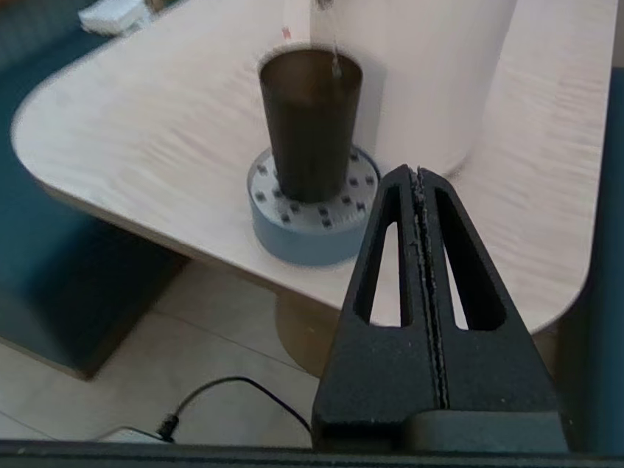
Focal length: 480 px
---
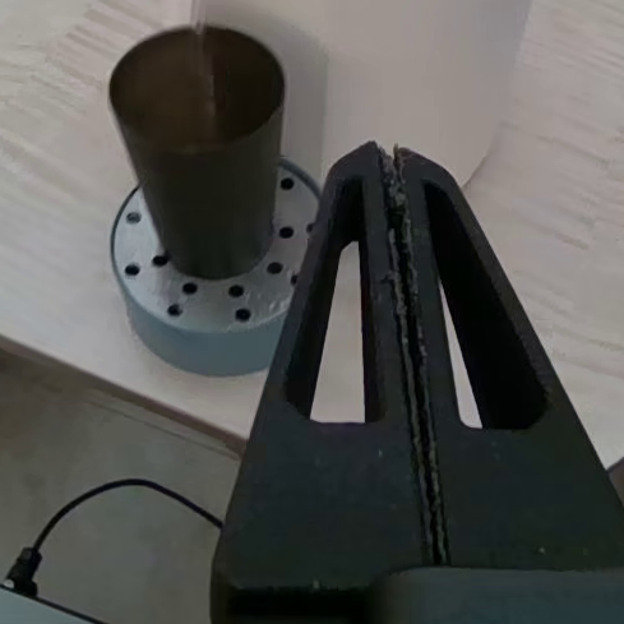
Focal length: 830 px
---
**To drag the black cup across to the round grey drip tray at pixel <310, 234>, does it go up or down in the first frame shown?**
Down

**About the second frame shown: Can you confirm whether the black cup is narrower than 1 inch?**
No

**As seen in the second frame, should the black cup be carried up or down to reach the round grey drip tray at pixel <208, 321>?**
Down

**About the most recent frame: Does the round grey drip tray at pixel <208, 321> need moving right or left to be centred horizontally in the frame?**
Right

